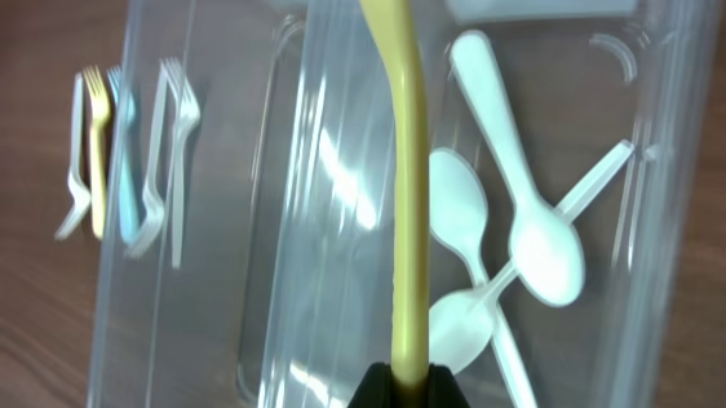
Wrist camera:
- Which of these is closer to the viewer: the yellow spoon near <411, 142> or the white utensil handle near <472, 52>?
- The yellow spoon.
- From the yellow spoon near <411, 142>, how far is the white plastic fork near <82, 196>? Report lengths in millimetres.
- 441 millimetres.
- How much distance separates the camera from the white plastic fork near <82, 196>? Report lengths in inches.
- 15.8 inches.
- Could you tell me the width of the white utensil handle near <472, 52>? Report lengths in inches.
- 0.8 inches.
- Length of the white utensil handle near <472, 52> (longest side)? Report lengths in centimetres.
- 10.3 centimetres.
